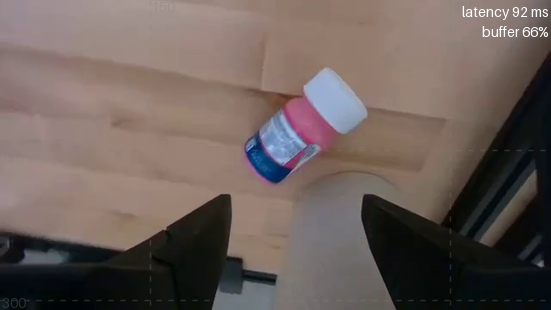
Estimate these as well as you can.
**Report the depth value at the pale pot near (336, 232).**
approx. 6.5 inches

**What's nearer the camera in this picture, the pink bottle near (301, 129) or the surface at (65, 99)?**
the pink bottle near (301, 129)

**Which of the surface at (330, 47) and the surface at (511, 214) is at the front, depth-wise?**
the surface at (330, 47)

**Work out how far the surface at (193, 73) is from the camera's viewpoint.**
approx. 7.4 inches

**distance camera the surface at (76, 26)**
approx. 7.0 inches

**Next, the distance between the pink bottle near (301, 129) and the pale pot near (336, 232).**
approx. 2.5 inches

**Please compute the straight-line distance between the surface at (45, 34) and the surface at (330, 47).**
approx. 7.3 inches

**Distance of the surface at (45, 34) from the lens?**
approx. 7.1 inches

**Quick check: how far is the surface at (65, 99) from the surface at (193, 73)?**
approx. 4.1 inches

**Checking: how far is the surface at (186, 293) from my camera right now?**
approx. 2.6 inches

